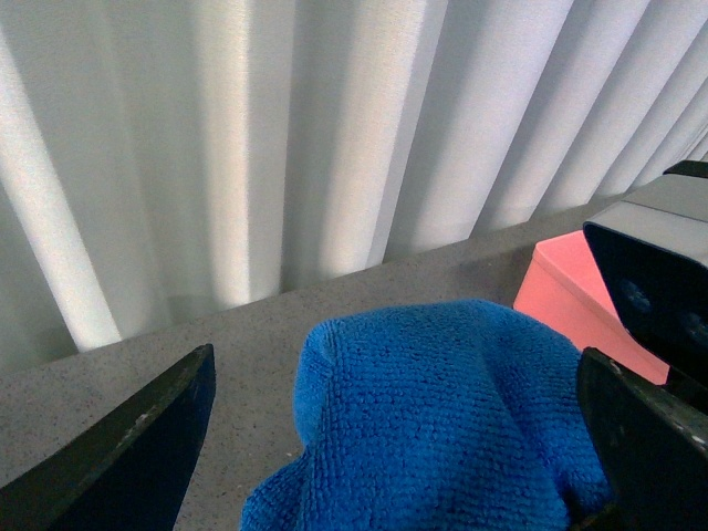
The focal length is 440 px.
Q1. What would it take, sideways and vertically, for the arm to point at the towel at (443,420)?
A1. right 0.011 m / down 0.008 m

Q2. What is the depth value of the towel at (443,420)?
A2. 0.098 m

